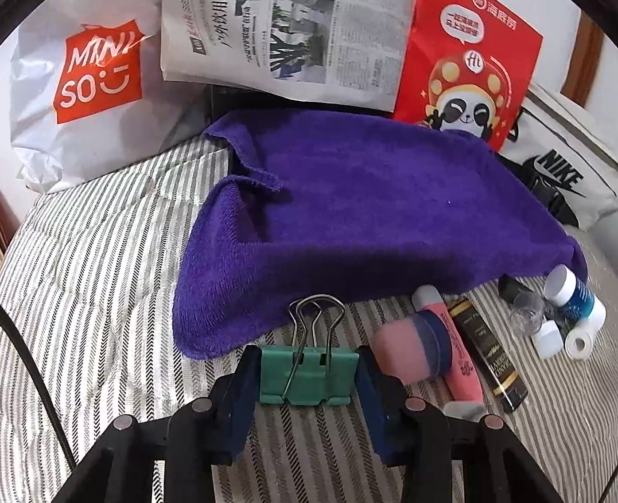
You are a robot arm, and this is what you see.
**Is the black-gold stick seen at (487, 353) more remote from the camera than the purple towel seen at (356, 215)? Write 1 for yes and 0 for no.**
0

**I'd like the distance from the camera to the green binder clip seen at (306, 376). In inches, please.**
4.0in

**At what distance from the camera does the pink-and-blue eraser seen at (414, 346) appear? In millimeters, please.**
115mm

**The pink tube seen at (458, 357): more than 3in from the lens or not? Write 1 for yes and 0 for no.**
1

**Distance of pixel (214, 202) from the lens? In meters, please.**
0.139m

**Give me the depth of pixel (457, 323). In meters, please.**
0.139m

